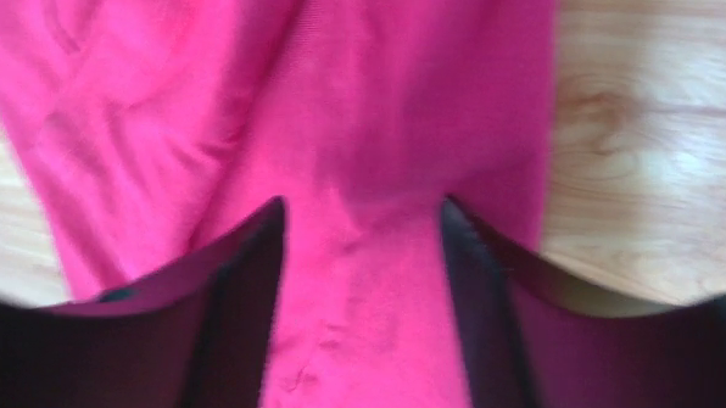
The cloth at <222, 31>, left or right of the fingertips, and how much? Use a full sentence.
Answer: The lateral move that lines the hand up with the cloth at <222, 31> is 1.8 inches left.
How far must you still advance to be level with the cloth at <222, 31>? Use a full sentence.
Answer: The forward offset of the cloth at <222, 31> from the gripper's fingertips along the gripper's axis is 1.7 inches.
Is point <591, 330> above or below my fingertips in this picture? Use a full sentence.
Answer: In the picture, point <591, 330> is below the fingertips.
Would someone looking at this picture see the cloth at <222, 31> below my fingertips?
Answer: No.
